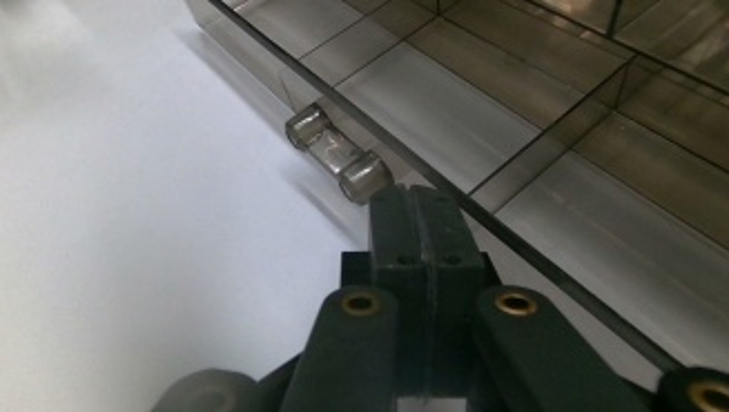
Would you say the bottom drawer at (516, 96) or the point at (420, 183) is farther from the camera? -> The bottom drawer at (516, 96) is the farther one.
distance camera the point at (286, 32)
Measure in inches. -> The point at (286, 32) sits about 7.6 inches away.
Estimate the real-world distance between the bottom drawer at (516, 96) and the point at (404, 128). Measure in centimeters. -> Just about 3.6 centimeters.
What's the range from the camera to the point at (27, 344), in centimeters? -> Depth: 13.4 centimeters.
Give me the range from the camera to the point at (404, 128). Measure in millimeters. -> It's 152 millimeters away.
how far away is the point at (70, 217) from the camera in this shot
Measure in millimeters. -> The depth is 157 millimeters.
